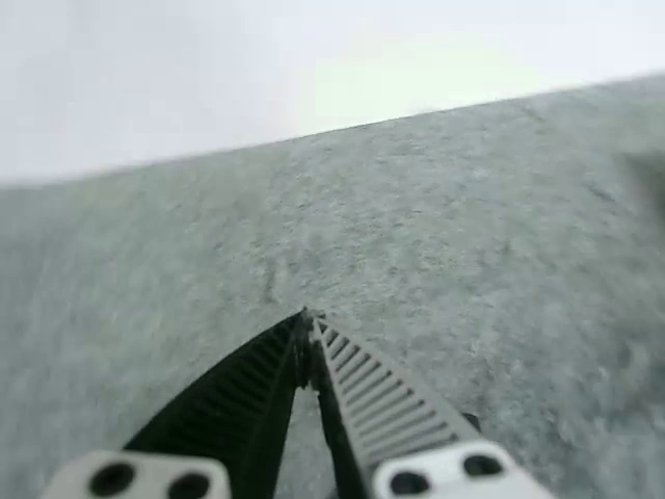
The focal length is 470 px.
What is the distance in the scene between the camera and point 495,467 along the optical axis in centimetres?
7.5

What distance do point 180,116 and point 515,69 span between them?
1.011 ft

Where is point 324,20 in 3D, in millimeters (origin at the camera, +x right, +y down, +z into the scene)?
(-6, -190, 390)

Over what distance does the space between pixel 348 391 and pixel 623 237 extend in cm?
23.6

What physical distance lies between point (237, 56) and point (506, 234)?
27.7cm

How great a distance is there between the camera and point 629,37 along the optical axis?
1.273 ft

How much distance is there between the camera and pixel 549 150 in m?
0.35

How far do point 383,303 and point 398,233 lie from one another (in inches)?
2.47

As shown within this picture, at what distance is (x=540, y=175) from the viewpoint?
32.7 cm

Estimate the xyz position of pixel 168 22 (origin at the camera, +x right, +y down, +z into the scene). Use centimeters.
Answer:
(-13.7, -19.1, 39.6)

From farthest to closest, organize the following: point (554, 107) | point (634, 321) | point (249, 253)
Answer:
1. point (554, 107)
2. point (249, 253)
3. point (634, 321)

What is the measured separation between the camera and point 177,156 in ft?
1.56

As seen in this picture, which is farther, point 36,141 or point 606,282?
point 36,141

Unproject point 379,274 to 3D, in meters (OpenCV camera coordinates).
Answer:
(0.029, 0.015, 0.285)

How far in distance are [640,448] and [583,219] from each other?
145 mm

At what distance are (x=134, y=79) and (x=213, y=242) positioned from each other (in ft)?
0.62

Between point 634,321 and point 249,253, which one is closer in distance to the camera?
point 634,321

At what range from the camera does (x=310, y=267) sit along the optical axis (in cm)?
30.4

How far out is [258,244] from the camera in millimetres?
336

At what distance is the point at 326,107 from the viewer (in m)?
0.44

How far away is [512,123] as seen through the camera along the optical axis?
38.8cm

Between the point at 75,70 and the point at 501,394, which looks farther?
the point at 75,70

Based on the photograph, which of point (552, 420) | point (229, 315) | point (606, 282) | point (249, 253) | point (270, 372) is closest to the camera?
point (270, 372)
